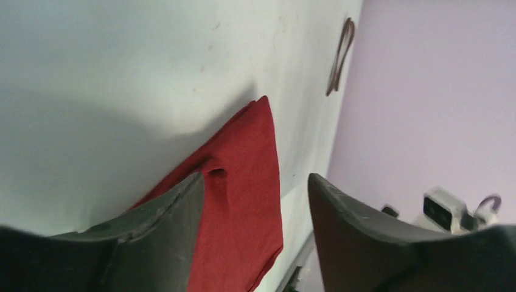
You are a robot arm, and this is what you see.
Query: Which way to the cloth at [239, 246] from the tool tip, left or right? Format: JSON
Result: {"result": "left"}
